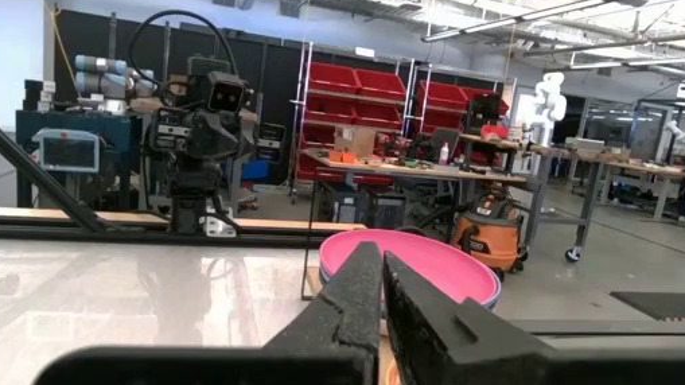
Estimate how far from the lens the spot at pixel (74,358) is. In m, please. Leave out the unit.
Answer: 0.04
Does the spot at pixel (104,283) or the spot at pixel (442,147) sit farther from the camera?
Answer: spot at pixel (442,147)
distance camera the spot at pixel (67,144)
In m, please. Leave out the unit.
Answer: 2.34
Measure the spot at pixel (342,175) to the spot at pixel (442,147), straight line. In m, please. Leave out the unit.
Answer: 0.93
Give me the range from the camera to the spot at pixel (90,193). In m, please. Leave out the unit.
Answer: 2.62
